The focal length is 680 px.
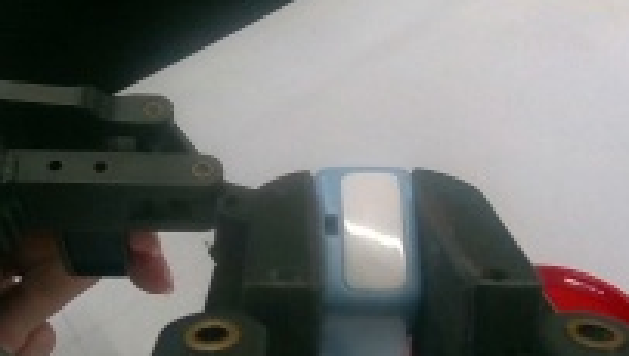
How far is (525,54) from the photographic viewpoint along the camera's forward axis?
1.303 feet

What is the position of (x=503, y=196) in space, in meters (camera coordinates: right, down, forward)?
(0.083, 0.008, 0.297)

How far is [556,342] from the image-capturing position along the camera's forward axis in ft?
0.23

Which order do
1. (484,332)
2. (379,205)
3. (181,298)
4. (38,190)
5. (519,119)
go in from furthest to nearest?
(519,119), (181,298), (38,190), (379,205), (484,332)

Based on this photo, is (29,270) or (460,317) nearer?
(460,317)

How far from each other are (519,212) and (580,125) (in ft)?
0.23

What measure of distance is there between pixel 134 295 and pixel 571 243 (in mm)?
192

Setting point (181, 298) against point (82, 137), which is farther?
point (181, 298)

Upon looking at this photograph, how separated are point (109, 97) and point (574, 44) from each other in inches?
11.97

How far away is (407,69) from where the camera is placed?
1.381ft

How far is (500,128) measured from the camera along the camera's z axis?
341 millimetres

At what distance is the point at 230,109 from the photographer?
443 millimetres

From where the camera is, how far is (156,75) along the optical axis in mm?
522

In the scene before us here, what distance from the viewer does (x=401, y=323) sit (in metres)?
0.09

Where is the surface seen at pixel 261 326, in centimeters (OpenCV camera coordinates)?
(-0.5, 1.5, 7.0)

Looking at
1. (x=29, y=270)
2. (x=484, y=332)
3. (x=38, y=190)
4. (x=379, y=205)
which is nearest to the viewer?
(x=484, y=332)

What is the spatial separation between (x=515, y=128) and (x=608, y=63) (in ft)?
0.24

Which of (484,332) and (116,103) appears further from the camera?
(116,103)

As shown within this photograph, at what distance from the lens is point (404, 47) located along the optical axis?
0.45 meters

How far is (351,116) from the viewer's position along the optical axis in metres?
0.39

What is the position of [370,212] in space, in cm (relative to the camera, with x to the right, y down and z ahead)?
(0.8, 0.5, 9.6)
